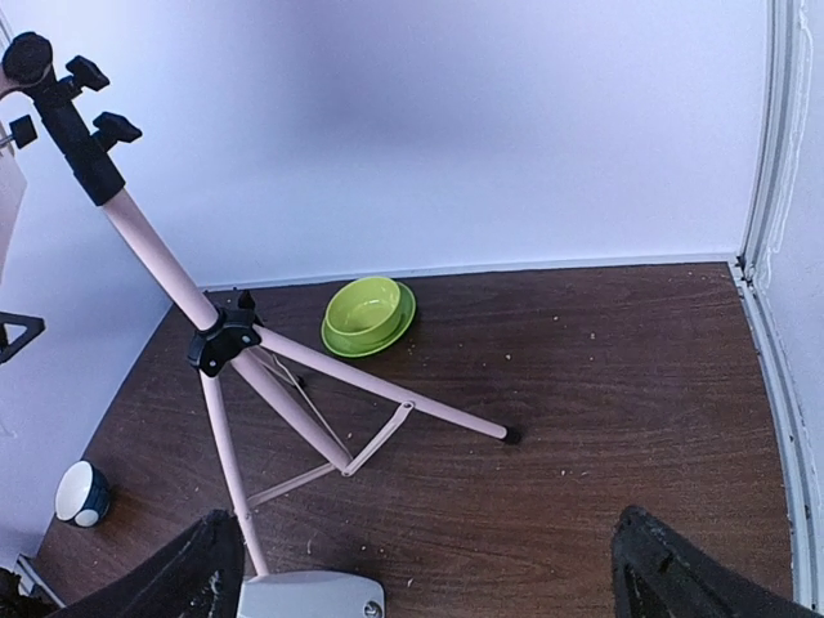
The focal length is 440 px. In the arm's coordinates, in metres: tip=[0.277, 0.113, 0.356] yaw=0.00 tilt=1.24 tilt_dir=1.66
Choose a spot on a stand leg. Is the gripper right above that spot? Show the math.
Stand leg: pixel (213, 393)
Spot straight below the gripper: below the image
Gap right in the image: about -0.192 m
Gap up in the image: about 0.145 m
Image right, in the arm's axes = (cos(yaw), sin(yaw)) = (cos(0.00), sin(0.00)) = (1.000, 0.000)
Image up, in the arm's axes = (-sin(yaw), cos(yaw)) = (0.000, 1.000)
Move = gap right * image right + gap up * image up = -0.192 * (1.000, 0.000) + 0.145 * (0.000, 1.000) = (-0.192, 0.145) m
Goal = tip + move = (0.277, 0.113) + (-0.192, 0.145) = (0.085, 0.258) m
Distance to move = sqrt((-0.192)^2 + 0.145^2) = 0.241 m
Lined up (within 0.02 m)? 0.241 >= 0.02, so no
